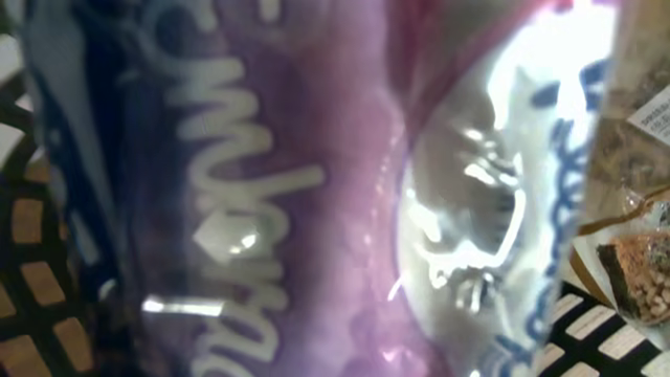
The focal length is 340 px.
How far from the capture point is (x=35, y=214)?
0.17 metres

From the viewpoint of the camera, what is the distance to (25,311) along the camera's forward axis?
0.14m

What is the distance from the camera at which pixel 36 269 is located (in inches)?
6.23
